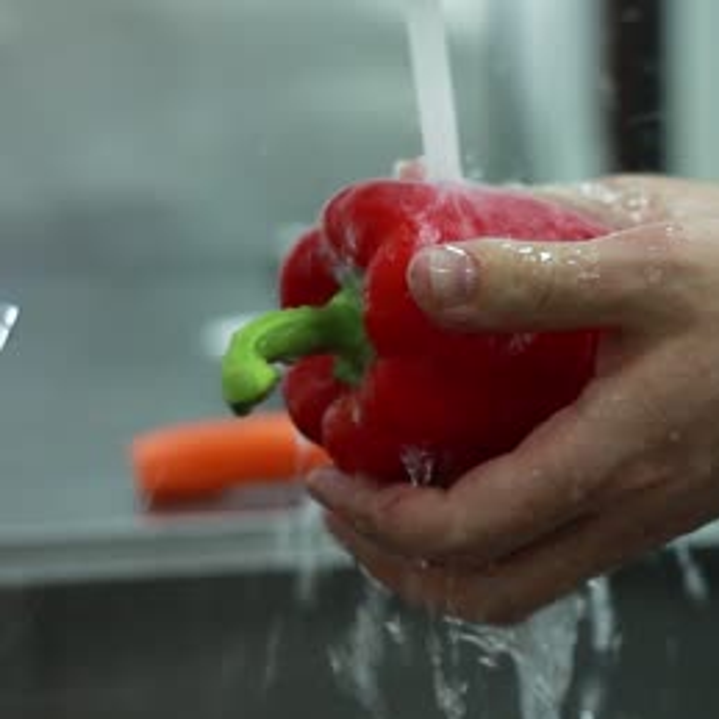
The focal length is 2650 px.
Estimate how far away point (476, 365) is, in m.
0.69
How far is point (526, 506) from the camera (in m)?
0.67
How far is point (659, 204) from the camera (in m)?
0.85
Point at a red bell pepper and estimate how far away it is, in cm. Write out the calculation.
Pixel: (395, 348)
Edges: (223, 367), (598, 334)
Size in the image = sqrt((598 - 223)**2 + (367 - 334)**2) = 376 px
Real size ~ 9.9 cm
Distance = focal length * real size / size in the image = 2650 * 9.9 / 376 = 69.8 cm
